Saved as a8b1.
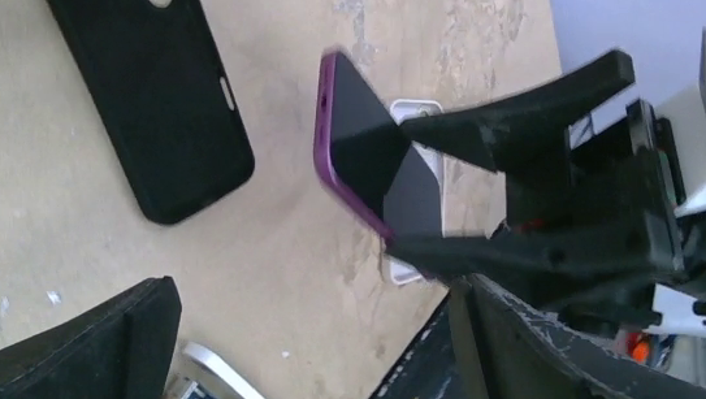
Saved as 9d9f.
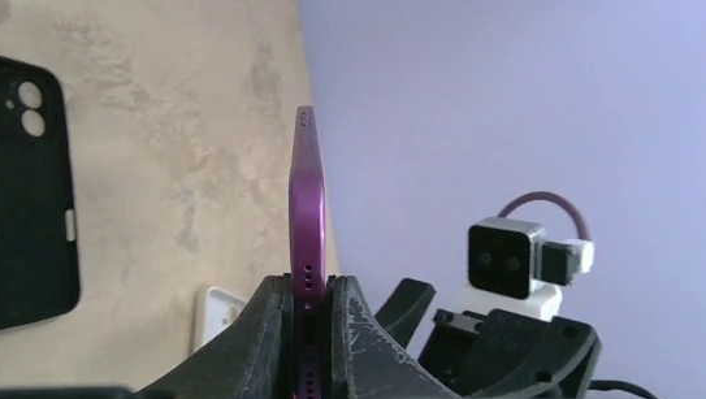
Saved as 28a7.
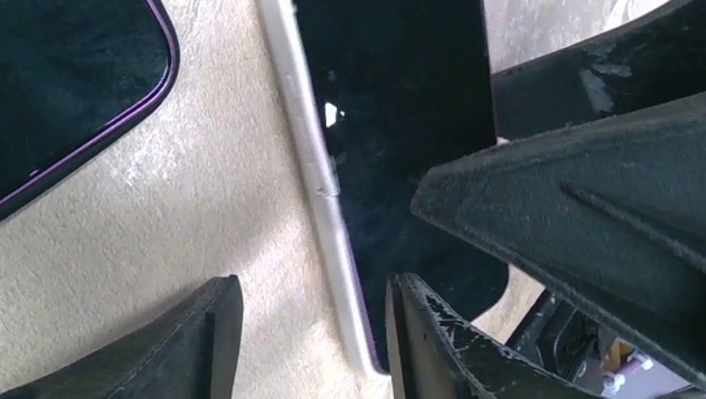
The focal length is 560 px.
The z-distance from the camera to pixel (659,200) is 11.8 cm.
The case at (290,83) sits 14.9 cm from the camera.
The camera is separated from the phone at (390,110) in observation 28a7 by 16.9 cm.
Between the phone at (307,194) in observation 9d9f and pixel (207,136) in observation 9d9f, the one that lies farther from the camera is pixel (207,136) in observation 9d9f.
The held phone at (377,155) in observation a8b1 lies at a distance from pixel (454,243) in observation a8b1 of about 5.5 cm.
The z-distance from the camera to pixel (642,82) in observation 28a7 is 19.4 cm.
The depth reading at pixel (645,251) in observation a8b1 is 22.4 cm.
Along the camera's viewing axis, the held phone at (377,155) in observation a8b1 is 26.9 cm out.
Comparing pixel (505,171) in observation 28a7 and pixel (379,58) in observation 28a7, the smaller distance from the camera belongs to pixel (505,171) in observation 28a7.
